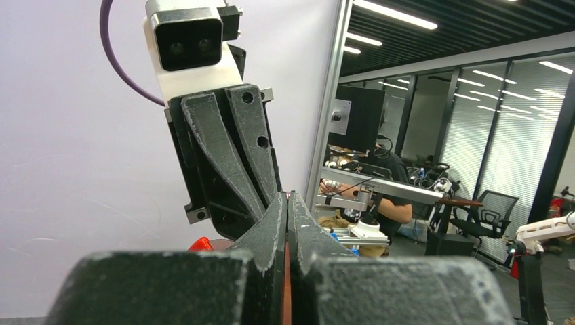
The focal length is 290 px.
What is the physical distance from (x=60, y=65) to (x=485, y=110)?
4.775m

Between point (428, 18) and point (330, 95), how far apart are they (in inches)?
136.74

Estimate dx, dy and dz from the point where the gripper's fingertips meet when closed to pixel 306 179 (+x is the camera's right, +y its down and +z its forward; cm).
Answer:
(4.5, 3.0, 71.4)

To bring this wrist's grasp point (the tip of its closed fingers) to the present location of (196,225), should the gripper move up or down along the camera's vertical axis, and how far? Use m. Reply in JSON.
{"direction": "down", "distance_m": 0.150}

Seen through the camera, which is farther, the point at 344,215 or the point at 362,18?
the point at 362,18

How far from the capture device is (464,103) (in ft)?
14.425

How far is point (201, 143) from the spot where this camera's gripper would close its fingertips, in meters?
0.075

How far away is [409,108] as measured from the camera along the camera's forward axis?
4.932m

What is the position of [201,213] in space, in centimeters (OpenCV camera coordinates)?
(-7.1, 3.9, 22.7)

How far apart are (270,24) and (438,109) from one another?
4531 mm

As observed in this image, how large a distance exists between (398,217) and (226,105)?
4.711ft

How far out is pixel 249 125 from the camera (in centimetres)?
19.8

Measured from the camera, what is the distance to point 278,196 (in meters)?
0.137

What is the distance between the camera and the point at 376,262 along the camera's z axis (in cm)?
3.3

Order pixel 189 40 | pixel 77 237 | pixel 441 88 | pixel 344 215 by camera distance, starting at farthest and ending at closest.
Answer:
pixel 441 88, pixel 344 215, pixel 77 237, pixel 189 40

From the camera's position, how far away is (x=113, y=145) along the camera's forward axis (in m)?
0.707

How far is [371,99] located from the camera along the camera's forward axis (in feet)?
3.133

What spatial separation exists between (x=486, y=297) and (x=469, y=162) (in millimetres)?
4857

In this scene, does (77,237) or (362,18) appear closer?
(77,237)

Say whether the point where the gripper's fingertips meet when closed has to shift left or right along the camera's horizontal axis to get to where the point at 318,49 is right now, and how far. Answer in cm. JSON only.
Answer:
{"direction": "right", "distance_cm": 7.4}

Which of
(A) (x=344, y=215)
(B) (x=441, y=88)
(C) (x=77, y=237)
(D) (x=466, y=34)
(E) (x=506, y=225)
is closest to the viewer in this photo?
(C) (x=77, y=237)

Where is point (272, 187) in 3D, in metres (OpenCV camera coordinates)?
(-0.013, 0.016, 0.188)

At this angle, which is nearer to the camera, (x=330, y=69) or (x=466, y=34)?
(x=330, y=69)

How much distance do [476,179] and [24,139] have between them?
15.194ft

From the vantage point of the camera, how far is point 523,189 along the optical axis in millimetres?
3476

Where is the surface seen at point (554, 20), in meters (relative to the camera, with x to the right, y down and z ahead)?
(2.794, -1.523, 3.099)

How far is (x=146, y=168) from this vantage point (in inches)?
29.04
